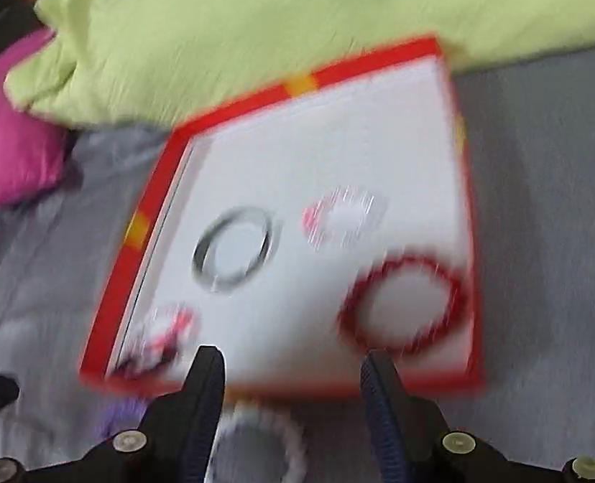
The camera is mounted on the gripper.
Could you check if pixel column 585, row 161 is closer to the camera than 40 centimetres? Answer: Yes
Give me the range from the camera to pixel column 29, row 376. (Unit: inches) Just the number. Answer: 13.7
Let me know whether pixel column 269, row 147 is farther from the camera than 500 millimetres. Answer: No
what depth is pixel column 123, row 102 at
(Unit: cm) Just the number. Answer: 41.3
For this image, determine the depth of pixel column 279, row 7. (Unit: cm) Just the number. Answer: 32.8
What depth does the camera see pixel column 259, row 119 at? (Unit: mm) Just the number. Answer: 392
